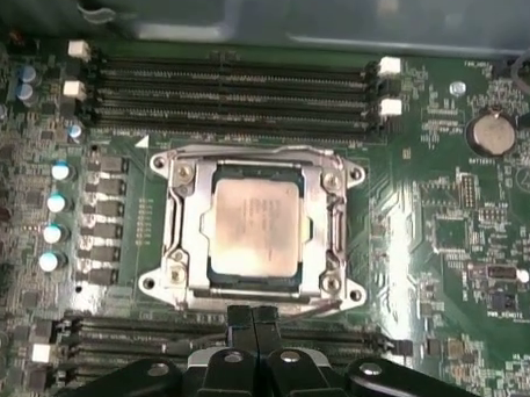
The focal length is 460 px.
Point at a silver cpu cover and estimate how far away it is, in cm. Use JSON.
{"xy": [249, 238], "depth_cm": 20.6}
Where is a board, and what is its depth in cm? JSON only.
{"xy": [445, 217], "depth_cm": 21.7}
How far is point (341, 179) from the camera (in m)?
0.215
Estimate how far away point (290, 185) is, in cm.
21.1
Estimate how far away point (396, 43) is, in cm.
22.7
